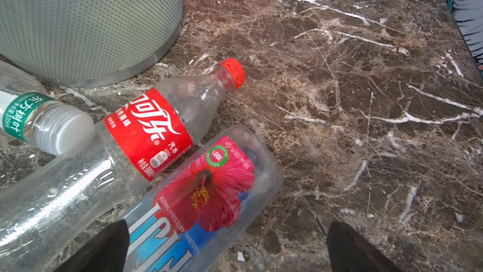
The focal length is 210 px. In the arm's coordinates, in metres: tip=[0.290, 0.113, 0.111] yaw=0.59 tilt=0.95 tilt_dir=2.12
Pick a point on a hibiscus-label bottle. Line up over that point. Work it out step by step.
Hibiscus-label bottle: at (197, 211)
Spot straight below the gripper: (220, 233)
Offset right in the image ≈ -0.015 m
Offset up in the image ≈ 0.012 m
Image right, in the arm's axes = (cos(yaw), sin(yaw)) = (cos(0.59), sin(0.59)) = (0.831, 0.556)
Image up, in the arm's axes = (-sin(yaw), cos(yaw)) = (-0.556, 0.831)
Move = offset right × image right + offset up × image up = -0.015 × (0.831, 0.556) + 0.012 × (-0.556, 0.831) = (-0.019, 0.002) m
New position = tip + move = (0.290, 0.113) + (-0.019, 0.002) = (0.271, 0.115) m
Length of the move = √((-0.019)² + 0.002²) = 0.019 m
Lined up before the move (within 0.02 m)? 0.019 < 0.02, so yes
